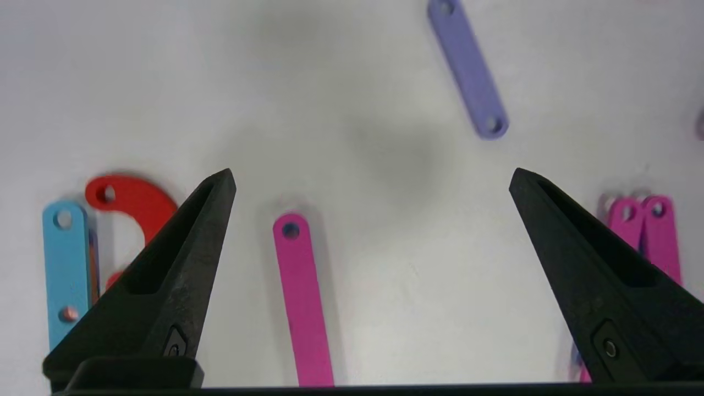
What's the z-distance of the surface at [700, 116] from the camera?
Its depth is about 22 cm.

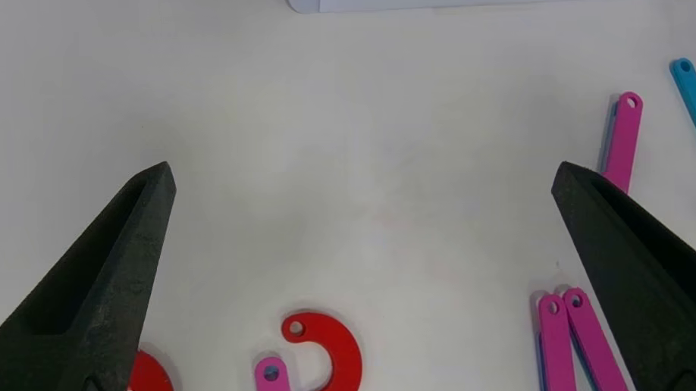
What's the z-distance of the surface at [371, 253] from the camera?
Its depth is about 34 cm.

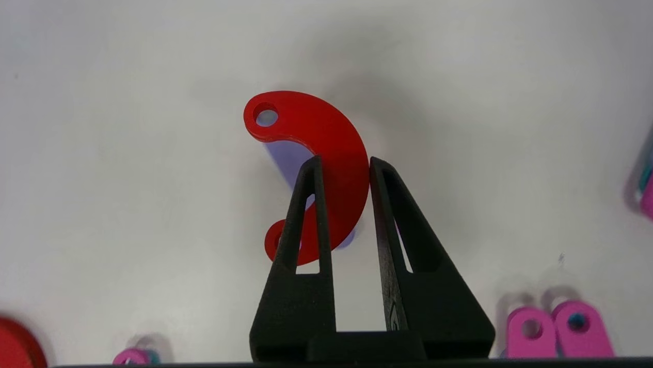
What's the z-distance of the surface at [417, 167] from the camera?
Its depth is about 17 cm.

